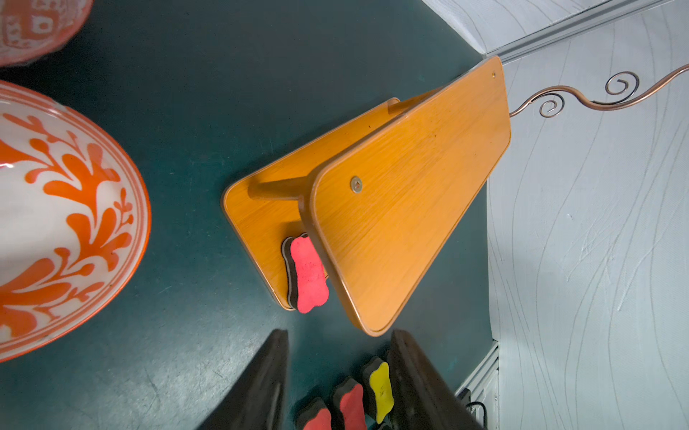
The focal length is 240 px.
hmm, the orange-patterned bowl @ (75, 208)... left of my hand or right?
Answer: It's left for the orange-patterned bowl @ (75, 208).
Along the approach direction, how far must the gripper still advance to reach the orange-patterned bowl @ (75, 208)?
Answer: 6.8 centimetres forward.
